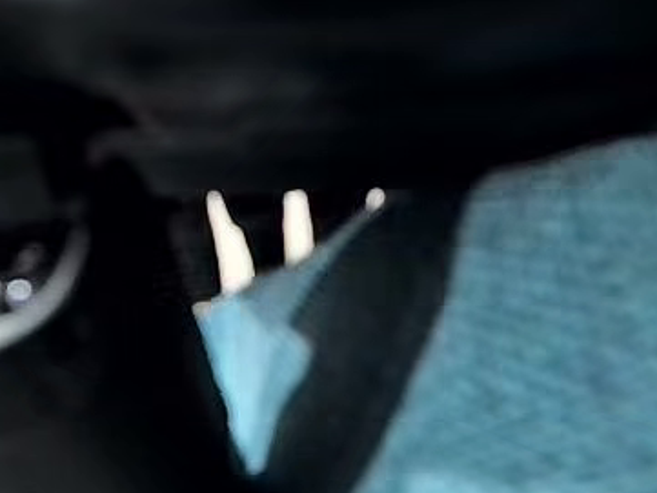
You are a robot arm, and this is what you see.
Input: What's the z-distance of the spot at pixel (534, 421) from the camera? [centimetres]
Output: 6.2cm
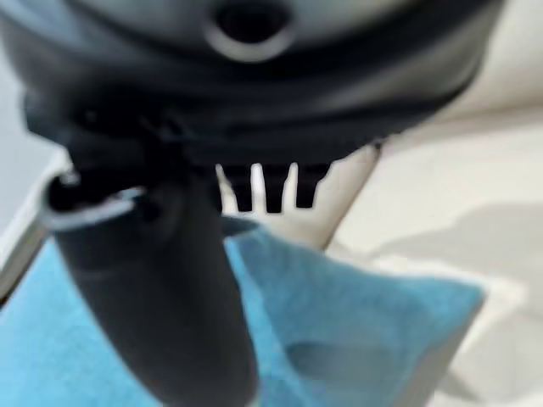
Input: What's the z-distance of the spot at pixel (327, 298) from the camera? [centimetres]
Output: 15.3cm
